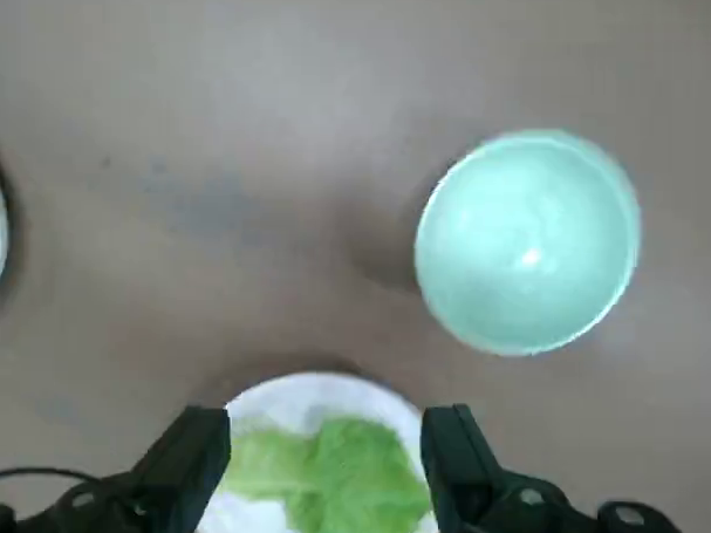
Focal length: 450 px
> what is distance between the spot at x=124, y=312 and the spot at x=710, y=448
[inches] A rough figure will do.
17 inches
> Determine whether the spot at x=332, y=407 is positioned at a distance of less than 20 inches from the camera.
yes
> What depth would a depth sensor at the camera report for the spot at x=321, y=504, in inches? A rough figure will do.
13 inches
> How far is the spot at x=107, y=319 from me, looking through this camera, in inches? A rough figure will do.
12 inches
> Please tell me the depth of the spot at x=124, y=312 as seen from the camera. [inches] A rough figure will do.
12 inches
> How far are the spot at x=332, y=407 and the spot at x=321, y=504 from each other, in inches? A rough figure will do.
3 inches
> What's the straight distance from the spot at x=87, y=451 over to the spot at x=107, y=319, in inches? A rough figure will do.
4 inches
